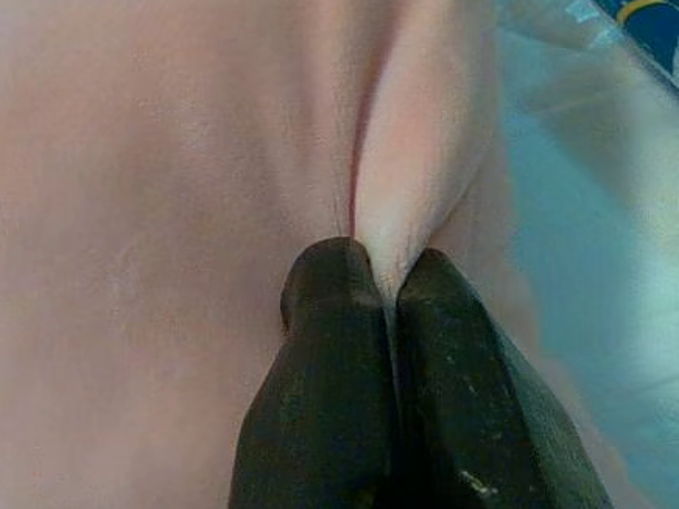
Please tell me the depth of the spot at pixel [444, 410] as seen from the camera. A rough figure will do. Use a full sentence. The spot at pixel [444, 410] lies at roughly 0.06 m from the camera.
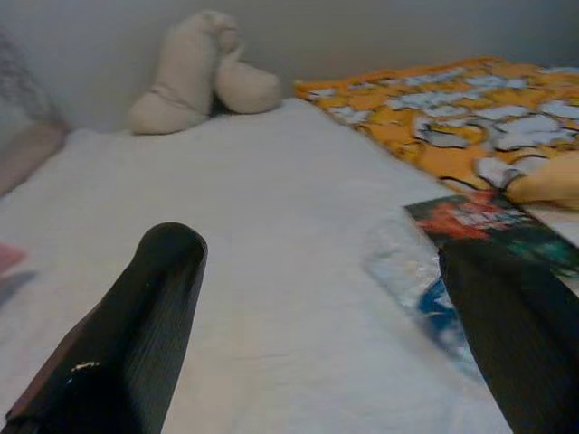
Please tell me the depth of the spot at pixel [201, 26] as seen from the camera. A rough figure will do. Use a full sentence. The spot at pixel [201, 26] lies at roughly 1.04 m from the camera.
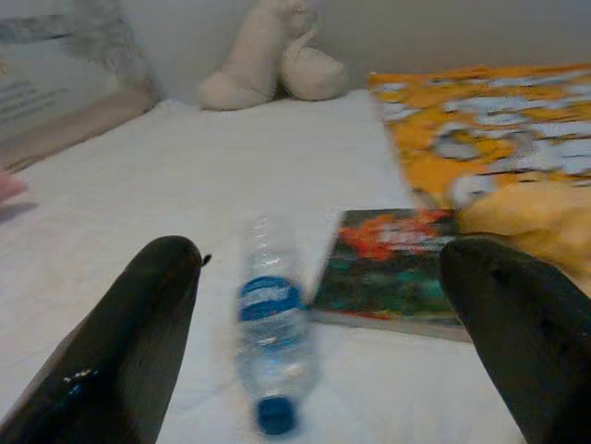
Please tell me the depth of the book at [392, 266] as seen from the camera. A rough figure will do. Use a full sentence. The book at [392, 266] lies at roughly 0.37 m from the camera.
